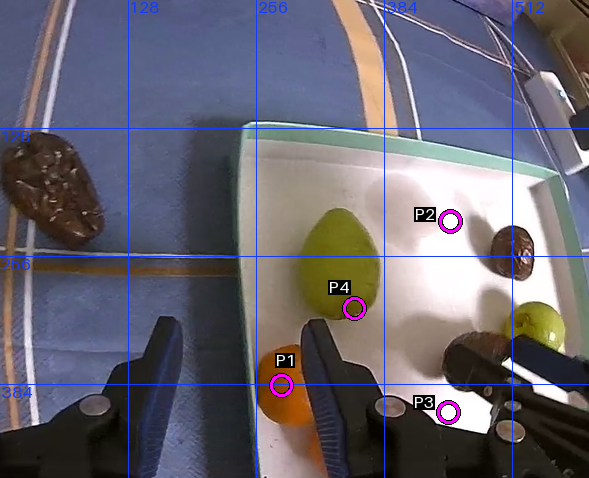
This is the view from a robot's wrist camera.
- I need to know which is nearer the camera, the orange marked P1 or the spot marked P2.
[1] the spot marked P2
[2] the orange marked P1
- 2
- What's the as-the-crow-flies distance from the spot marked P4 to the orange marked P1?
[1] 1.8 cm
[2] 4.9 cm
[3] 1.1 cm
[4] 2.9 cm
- 2
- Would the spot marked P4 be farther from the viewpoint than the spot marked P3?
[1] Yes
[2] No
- 2
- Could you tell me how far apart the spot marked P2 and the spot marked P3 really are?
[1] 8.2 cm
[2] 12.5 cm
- 2
